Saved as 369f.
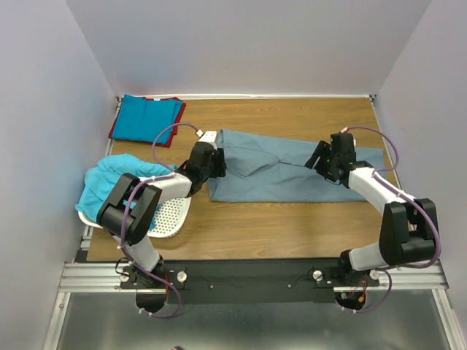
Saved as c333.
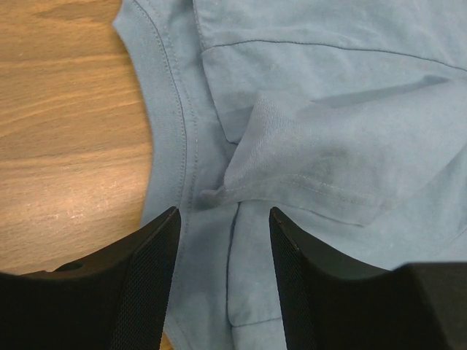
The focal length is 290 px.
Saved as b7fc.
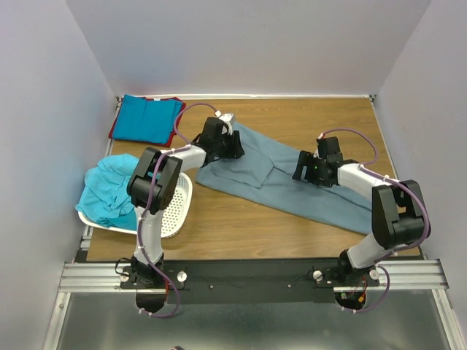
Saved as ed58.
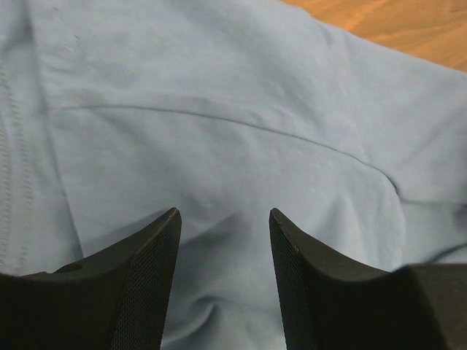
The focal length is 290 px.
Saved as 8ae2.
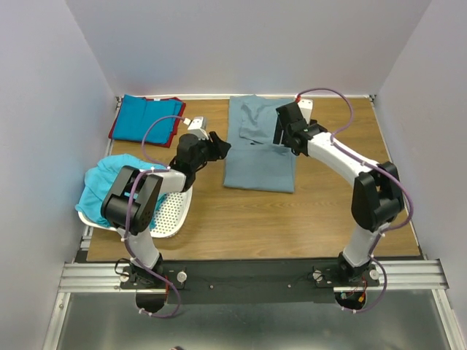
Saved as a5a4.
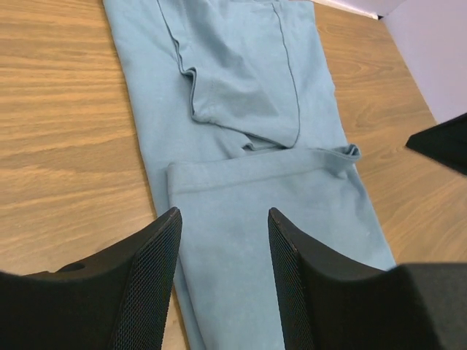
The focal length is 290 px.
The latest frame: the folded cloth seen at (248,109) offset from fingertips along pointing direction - 17.0 cm
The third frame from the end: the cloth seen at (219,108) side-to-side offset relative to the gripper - Left 0.3 cm
